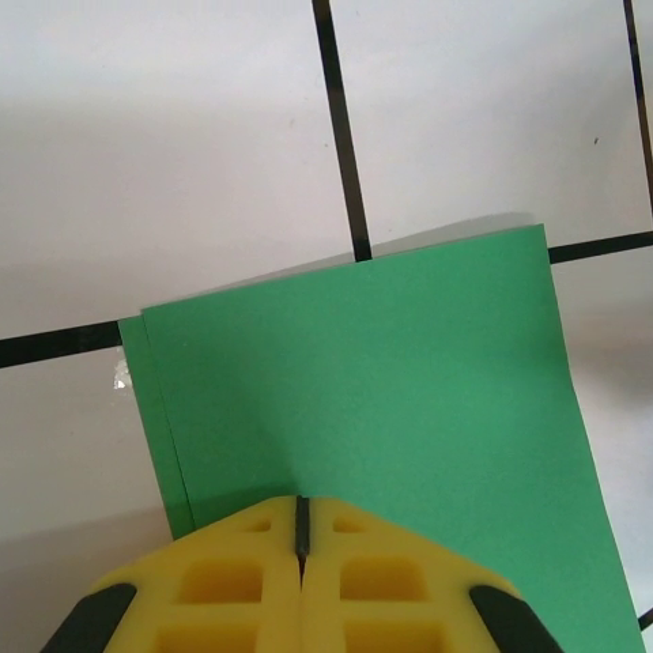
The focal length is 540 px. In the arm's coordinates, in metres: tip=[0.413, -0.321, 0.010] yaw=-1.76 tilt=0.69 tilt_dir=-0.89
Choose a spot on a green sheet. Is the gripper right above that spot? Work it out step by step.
Green sheet: at (397, 387)
Where the gripper would land: (294, 521)
Error right in the image ≈ 0.023 m
Error up in the image ≈ 0.023 m
Image right, in the arm's axes = (cos(yaw), sin(yaw)) = (cos(-1.76), sin(-1.76)) = (-0.188, -0.982)
Image up, in the arm's axes = (-sin(yaw), cos(yaw)) = (0.982, -0.188)
Move = error right × image right + error up × image up = 0.023 × (-0.188, -0.982) + 0.023 × (0.982, -0.188) = (0.018, -0.027) m
Target = tip + move = (0.413, -0.321) + (0.018, -0.027) = (0.431, -0.348) m
Distance to move = √(0.018² + (-0.027)²) = 0.032 m
Lined up (within 0.02 m)? 0.032 ≥ 0.02, so no
